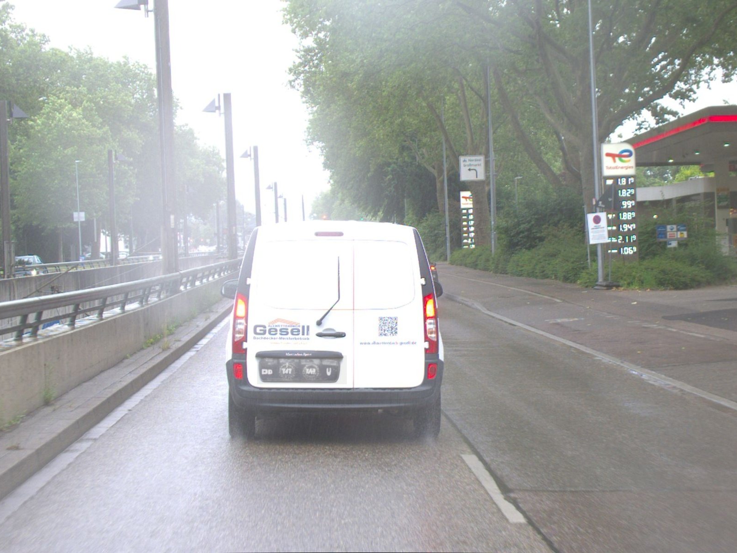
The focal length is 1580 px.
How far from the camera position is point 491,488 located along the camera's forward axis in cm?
1063

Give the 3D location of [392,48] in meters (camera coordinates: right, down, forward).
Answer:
(0.96, -9.05, 63.02)

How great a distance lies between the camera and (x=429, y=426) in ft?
40.7

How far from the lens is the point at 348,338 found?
39.3 feet

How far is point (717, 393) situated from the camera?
1733cm

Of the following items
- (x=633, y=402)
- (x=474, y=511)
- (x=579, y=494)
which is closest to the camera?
(x=474, y=511)

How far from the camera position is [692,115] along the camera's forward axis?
173ft

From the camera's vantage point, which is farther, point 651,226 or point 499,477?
point 651,226

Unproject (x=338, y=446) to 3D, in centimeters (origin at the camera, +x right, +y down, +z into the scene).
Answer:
(-23, 130, 1211)

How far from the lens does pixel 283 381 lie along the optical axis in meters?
12.0

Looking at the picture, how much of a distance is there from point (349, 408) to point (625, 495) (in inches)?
93.7

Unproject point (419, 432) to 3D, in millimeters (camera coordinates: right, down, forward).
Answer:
(399, 1207, 12275)

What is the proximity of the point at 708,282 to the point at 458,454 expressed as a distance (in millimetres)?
33399

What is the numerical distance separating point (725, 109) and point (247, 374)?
45.5 m

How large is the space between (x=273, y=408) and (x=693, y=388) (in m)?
7.51

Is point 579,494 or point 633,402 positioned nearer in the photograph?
point 579,494

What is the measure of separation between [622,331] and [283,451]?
54.9 feet

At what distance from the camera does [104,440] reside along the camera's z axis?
1316cm

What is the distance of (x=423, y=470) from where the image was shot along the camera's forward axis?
11.8m

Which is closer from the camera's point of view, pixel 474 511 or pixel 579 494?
pixel 474 511

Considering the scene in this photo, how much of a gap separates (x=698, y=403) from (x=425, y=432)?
5.31 metres

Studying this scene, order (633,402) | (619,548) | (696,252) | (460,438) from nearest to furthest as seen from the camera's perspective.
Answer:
(619,548), (460,438), (633,402), (696,252)

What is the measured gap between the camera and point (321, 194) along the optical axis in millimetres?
11967
